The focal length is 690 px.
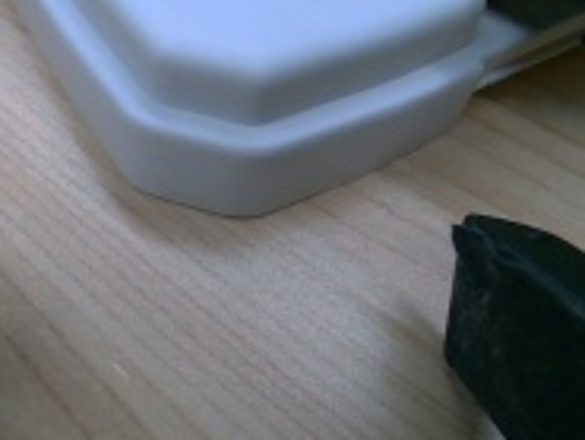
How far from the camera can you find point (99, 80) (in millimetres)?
105

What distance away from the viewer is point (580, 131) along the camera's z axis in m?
0.139

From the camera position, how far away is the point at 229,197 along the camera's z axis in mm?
113

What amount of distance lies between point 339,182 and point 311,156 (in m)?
0.013

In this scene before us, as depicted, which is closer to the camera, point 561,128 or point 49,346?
point 49,346

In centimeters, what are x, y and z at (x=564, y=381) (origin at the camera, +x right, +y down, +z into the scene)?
(2.7, 1.6, 7.7)

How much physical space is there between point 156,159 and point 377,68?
3.6 cm

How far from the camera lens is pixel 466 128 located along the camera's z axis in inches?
5.32

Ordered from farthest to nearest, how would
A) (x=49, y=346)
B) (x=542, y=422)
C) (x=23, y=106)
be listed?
1. (x=23, y=106)
2. (x=49, y=346)
3. (x=542, y=422)

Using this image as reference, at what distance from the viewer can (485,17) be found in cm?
12.1

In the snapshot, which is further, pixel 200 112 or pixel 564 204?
pixel 564 204

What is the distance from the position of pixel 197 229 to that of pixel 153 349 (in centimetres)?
2.2

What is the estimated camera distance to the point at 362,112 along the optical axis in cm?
10.9

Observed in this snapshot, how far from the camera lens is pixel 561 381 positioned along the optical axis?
3.04 inches

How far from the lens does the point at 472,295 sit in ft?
0.299

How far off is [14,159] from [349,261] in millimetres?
60

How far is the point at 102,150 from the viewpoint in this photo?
0.392ft

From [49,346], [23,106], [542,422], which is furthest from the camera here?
[23,106]

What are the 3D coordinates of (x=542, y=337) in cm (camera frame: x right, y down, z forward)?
(2.6, 1.2, 7.9)

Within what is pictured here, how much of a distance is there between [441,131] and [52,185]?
7.0 centimetres

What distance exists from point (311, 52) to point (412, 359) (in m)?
0.049

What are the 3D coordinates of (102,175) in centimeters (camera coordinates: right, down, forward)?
(-3.3, -0.8, 11.7)

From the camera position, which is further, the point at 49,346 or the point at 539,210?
the point at 539,210
